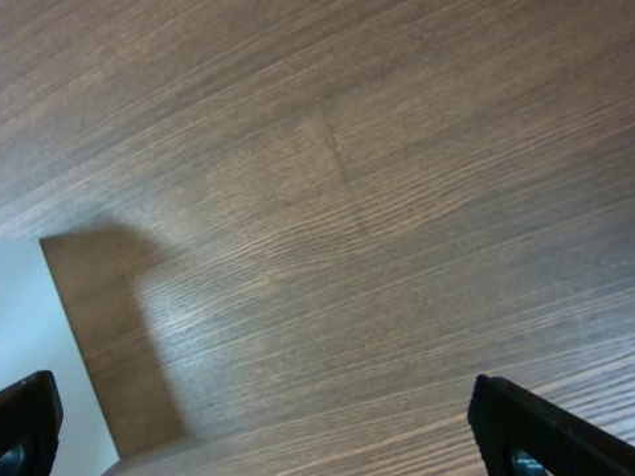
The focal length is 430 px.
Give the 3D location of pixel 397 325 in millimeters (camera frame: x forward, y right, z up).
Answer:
(289, 52, -58)

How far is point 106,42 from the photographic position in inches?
12.75

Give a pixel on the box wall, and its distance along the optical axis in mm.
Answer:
(3, 332), 256 mm

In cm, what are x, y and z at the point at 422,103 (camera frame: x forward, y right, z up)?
(29.2, 6.9, 8.9)

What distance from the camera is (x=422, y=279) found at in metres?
0.288

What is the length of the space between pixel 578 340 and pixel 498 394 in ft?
0.735

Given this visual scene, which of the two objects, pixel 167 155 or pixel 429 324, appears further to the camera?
pixel 167 155

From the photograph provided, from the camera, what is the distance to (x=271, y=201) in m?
0.303

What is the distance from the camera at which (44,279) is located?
312mm

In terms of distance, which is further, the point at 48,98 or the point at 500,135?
the point at 48,98

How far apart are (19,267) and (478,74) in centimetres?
34.7

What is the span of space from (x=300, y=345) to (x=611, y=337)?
0.623 feet

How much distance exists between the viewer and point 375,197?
294 millimetres

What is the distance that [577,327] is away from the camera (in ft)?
0.907

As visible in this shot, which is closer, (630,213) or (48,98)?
(630,213)

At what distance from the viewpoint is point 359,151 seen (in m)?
0.297

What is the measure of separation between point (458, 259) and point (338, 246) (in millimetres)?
78

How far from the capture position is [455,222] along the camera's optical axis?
287 millimetres
